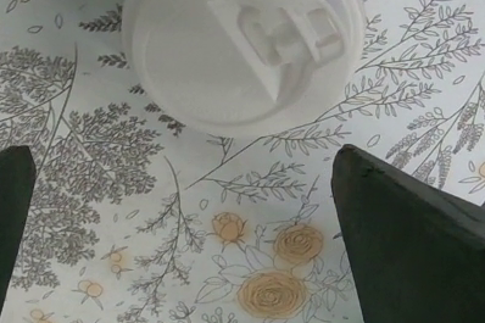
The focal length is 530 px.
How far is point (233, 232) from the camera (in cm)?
28.6
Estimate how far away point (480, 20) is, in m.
0.23
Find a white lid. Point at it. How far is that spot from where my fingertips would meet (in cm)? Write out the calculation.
Where the fingertips would meet: pixel (180, 156), depth: about 14.9 cm
White lid: pixel (244, 17), depth: about 18.3 cm
Ahead = object depth - fingertip depth = 18.3 - 14.9 = 3.4 cm
Right of the fingertips: about 2.2 cm
Down from the fingertips: about -4.4 cm
Distance = sqrt(ahead^2 + right^2 + down^2) = sqrt(3.4^2 + 2.2^2 + (-4.4)^2) = 6.0 cm
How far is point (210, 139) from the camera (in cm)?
26.1
